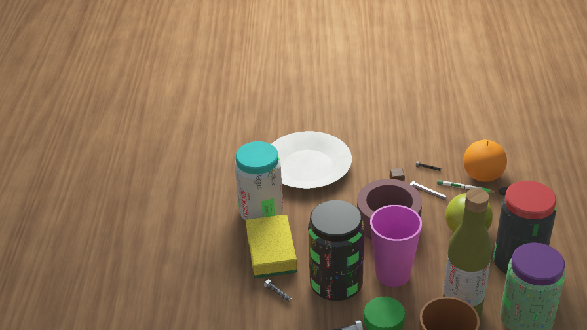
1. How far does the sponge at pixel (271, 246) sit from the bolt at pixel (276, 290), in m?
The straight-line distance between the bolt at pixel (276, 290) and the sponge at pixel (271, 246) is 0.08 m.
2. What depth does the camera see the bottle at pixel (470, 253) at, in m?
From where the picture was taken, the bottle at pixel (470, 253) is about 1.19 m away.
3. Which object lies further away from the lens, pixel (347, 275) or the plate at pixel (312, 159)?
Of pixel (347, 275) and the plate at pixel (312, 159), the one sitting further away is the plate at pixel (312, 159).
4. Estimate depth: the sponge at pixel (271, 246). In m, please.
In this image, the depth of the sponge at pixel (271, 246) is roughly 1.38 m.
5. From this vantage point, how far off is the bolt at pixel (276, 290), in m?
The camera's distance to the bolt at pixel (276, 290) comes out to 1.34 m.
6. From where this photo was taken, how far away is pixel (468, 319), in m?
Pixel (468, 319) is at a depth of 1.19 m.
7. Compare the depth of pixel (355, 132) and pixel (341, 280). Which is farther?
Of pixel (355, 132) and pixel (341, 280), the more distant from the viewpoint is pixel (355, 132).
